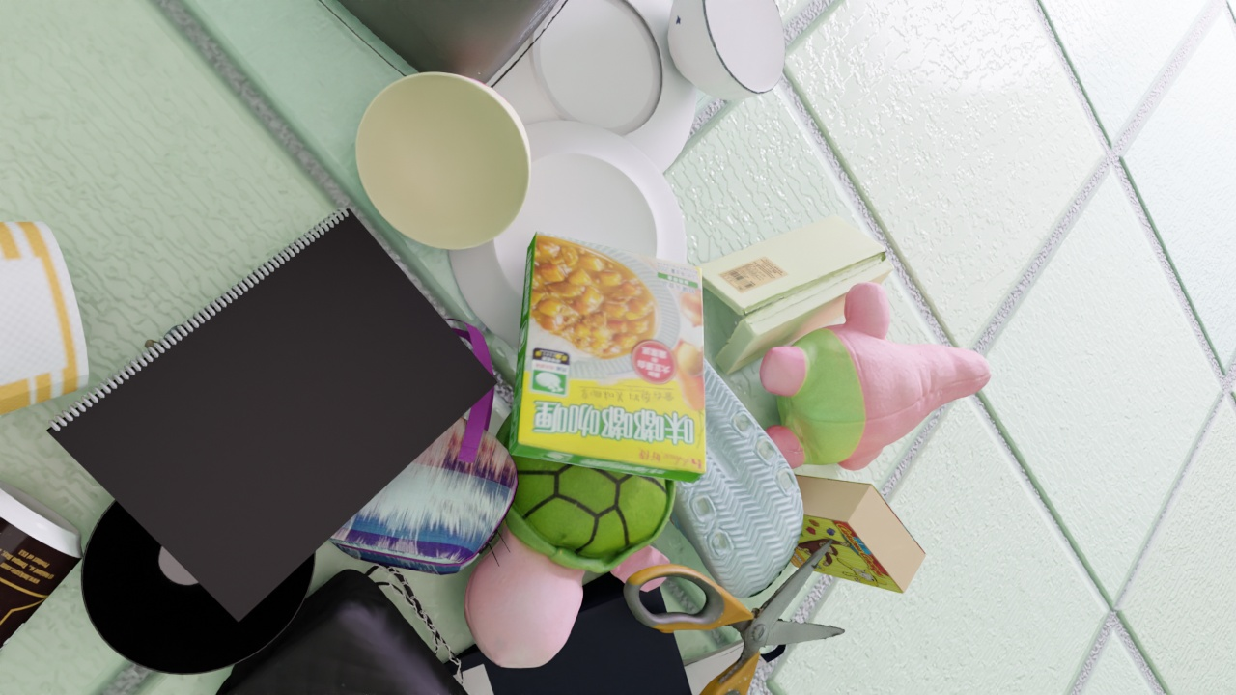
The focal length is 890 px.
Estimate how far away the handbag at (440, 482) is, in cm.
60.0
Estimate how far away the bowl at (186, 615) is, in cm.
53.6
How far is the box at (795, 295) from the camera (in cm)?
79.9
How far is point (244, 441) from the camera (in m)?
0.52
